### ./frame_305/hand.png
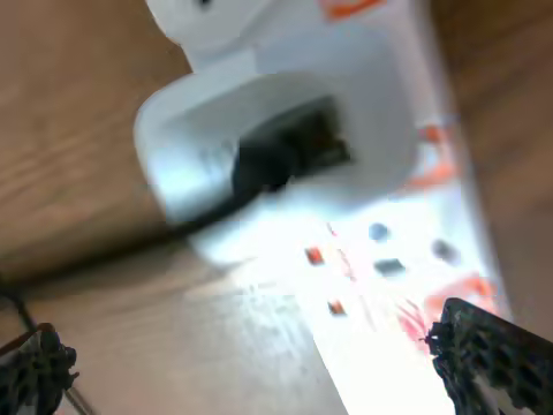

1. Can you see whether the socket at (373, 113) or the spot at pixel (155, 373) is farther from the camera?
The spot at pixel (155, 373).
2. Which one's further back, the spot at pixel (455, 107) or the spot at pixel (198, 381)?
The spot at pixel (198, 381).
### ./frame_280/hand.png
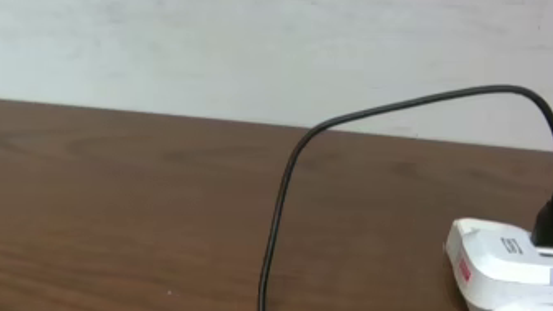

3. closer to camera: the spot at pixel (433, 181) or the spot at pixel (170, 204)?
The spot at pixel (170, 204).
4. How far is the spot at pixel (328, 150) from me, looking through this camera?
About 56.7 cm.
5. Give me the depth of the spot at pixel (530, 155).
About 58.8 cm.
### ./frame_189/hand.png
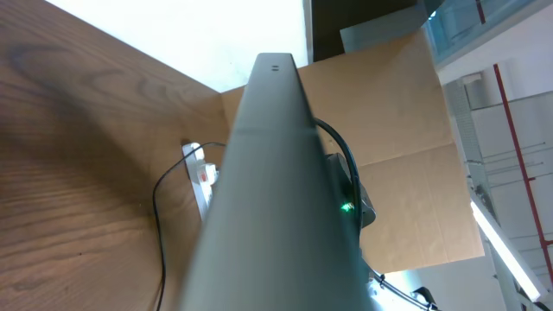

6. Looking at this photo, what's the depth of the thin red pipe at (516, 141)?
About 293.9 cm.
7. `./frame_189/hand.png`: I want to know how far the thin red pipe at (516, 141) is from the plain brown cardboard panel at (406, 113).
About 281.8 cm.
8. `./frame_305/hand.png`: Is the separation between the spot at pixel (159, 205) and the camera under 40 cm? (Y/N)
Y.
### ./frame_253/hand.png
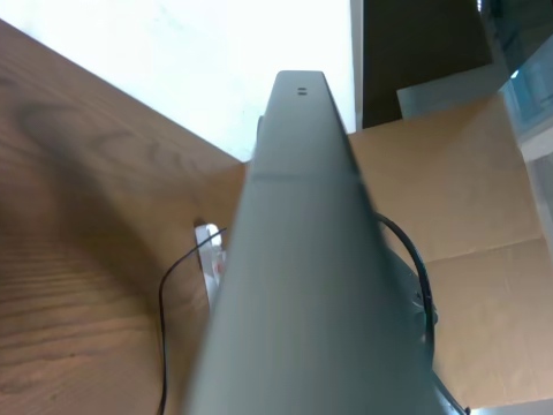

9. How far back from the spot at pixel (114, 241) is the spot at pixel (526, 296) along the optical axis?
About 47.5 cm.
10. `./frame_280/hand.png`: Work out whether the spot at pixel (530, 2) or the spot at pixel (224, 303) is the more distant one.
The spot at pixel (530, 2).
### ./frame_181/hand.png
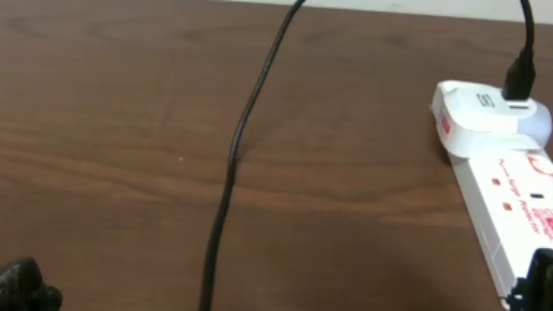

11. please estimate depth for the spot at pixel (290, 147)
About 35.7 cm.
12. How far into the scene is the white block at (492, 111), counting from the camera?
About 31.1 cm.
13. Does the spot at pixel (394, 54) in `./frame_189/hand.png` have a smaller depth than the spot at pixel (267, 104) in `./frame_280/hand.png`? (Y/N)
N.
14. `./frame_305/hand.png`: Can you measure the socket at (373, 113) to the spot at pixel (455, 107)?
About 6.5 cm.
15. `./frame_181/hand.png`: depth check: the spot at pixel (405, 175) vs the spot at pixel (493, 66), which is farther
The spot at pixel (493, 66).
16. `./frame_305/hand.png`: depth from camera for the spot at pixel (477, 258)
About 12.8 cm.
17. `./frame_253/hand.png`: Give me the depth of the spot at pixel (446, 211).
About 103.1 cm.
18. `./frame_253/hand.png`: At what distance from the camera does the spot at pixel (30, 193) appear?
About 38.2 cm.
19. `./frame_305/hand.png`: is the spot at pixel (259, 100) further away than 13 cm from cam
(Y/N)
N.
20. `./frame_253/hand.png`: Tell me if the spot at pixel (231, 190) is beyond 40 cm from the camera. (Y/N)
Y.
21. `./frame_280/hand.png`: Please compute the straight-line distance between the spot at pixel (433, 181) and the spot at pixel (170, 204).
About 24.6 cm.
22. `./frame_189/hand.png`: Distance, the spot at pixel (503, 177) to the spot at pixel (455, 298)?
About 164.9 cm.
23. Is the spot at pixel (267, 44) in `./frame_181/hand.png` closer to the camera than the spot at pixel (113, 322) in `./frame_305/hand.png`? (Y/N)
N.
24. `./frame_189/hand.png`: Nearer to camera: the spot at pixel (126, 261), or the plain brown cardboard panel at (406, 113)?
The spot at pixel (126, 261).
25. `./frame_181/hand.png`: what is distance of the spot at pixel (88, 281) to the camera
About 26.3 cm.
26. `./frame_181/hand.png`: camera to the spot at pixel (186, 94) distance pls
About 40.9 cm.
